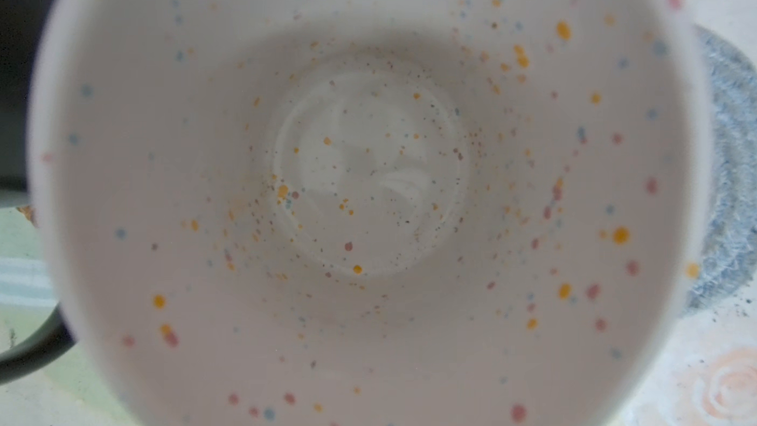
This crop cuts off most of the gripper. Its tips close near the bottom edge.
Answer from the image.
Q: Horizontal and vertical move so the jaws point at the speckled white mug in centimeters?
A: 0.1 centimetres to the right, 4.5 centimetres up
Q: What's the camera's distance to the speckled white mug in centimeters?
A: 13.6 centimetres
